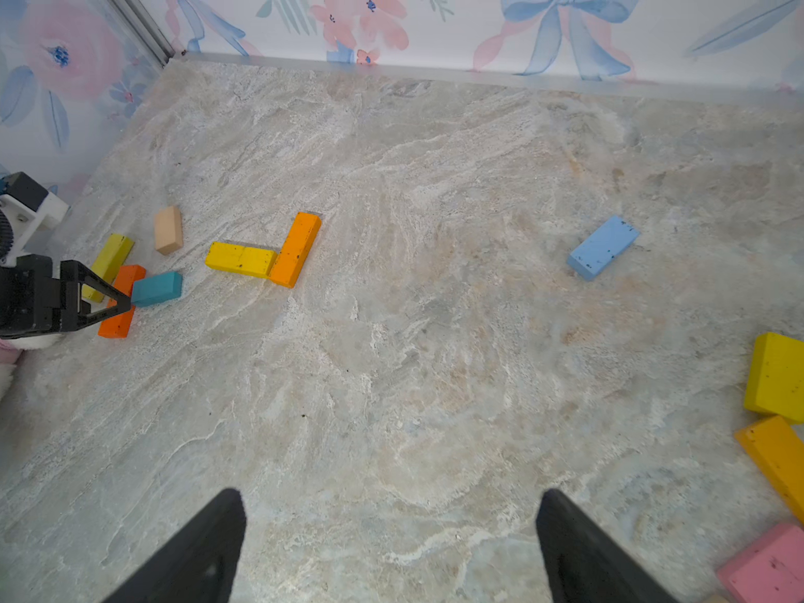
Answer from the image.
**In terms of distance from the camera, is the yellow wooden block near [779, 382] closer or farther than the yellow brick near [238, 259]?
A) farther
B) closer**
B) closer

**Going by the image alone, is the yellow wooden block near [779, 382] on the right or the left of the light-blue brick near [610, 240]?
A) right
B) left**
A) right

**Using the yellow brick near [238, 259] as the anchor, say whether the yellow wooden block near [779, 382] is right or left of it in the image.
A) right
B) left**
A) right

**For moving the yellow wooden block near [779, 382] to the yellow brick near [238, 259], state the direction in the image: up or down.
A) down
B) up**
B) up

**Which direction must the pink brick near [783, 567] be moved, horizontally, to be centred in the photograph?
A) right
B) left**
B) left

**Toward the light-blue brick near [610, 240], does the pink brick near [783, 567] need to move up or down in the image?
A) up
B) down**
A) up

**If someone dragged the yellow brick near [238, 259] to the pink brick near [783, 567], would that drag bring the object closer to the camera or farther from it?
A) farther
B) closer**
B) closer

